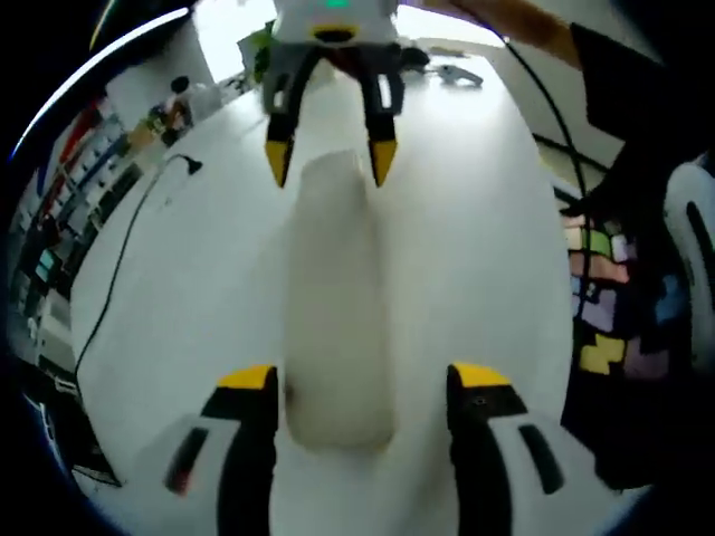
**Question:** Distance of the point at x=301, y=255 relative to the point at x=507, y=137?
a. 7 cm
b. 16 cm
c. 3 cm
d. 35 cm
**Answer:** d.

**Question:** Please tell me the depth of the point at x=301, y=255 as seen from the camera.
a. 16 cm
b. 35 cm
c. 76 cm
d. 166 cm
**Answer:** a.

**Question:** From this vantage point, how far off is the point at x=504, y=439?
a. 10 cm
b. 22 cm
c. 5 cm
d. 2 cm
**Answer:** c.

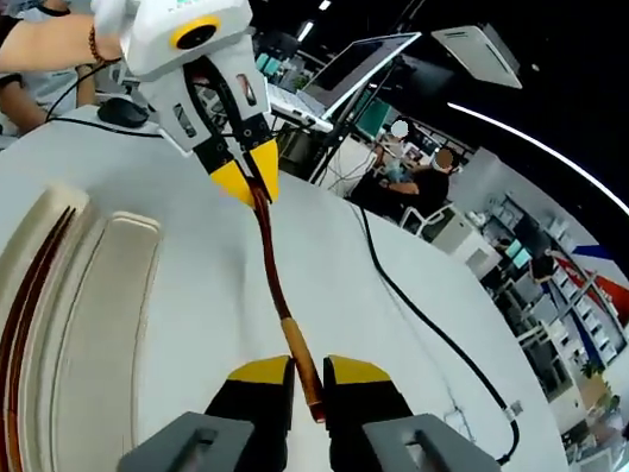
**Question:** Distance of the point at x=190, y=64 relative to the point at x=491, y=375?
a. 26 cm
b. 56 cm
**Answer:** b.

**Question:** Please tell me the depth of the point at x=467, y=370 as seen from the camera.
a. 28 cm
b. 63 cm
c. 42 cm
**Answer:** a.

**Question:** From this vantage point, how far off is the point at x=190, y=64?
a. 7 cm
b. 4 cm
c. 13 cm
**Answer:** c.

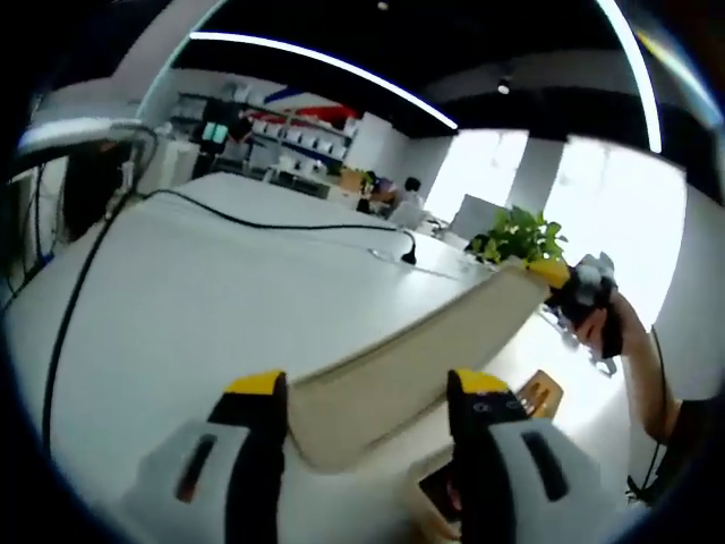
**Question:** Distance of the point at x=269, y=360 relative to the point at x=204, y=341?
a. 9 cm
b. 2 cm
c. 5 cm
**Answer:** c.

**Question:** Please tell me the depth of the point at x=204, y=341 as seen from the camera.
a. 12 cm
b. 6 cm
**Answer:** a.

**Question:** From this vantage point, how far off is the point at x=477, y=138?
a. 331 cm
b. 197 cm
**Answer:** a.

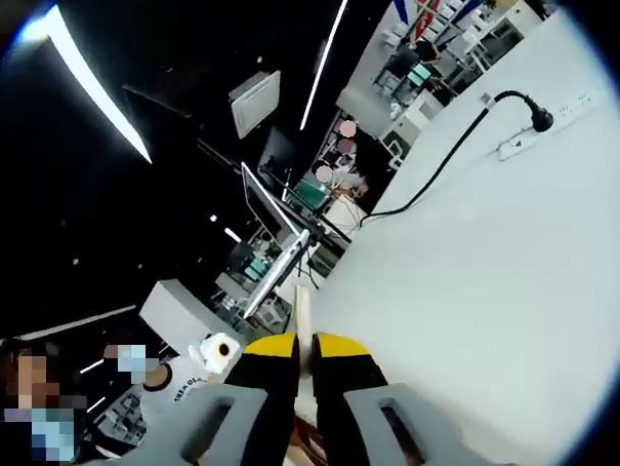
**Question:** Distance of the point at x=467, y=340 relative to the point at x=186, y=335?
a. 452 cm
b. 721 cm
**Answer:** a.

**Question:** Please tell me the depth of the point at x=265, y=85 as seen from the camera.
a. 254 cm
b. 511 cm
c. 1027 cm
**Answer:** a.

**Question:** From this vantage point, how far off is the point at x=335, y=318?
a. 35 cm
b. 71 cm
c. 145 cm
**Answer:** a.

